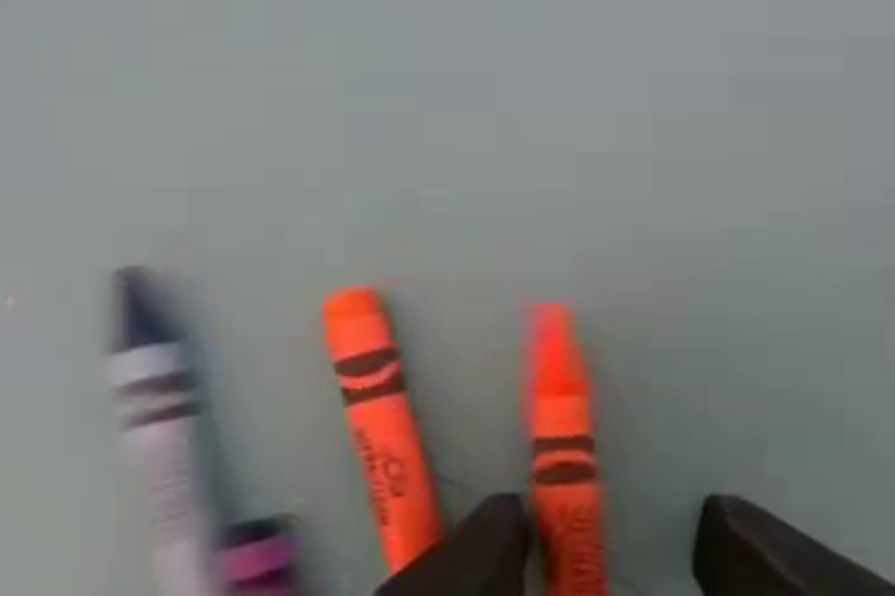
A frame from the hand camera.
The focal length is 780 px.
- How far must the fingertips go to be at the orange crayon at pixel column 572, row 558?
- roughly 0.8 cm
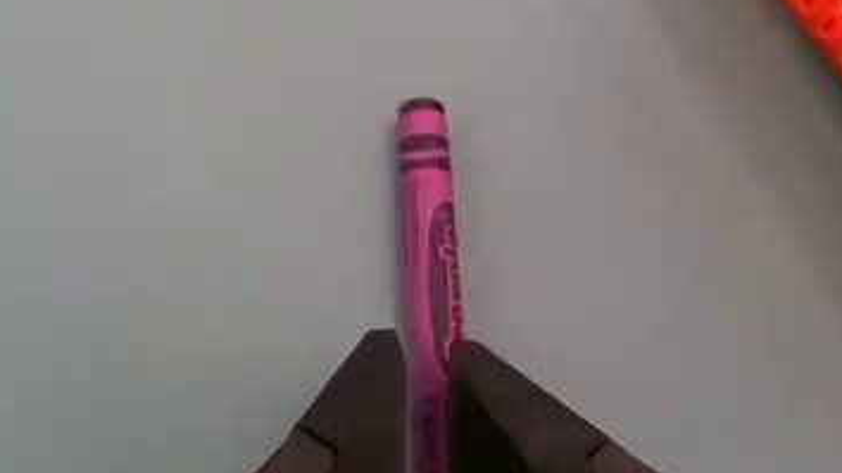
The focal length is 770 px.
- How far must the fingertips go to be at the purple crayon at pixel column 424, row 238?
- roughly 2.3 cm
